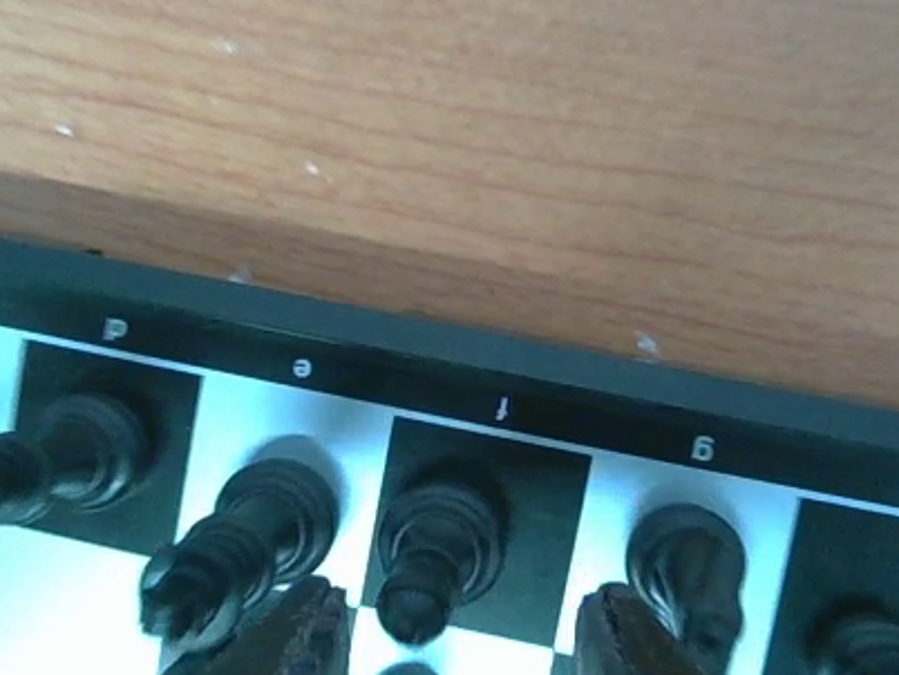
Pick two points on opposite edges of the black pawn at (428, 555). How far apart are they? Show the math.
Real size ≈ 1.9 cm
Edge pixels: (378, 554), (503, 558)
Apparent size = √((503 - 378)² + (558 - 554)²) = 125 px
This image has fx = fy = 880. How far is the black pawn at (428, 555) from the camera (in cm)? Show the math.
Distance from the camera = focal length × real size / apparent size = 880 × 1.9 / 125 = 13.4 cm
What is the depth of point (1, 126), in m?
0.161
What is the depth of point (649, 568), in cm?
12.7
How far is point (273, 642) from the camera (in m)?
0.073
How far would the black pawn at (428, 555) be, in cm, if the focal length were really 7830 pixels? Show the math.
Distance from the camera = focal length × real size / apparent size = 7830 × 1.9 / 125 = 119.0 cm
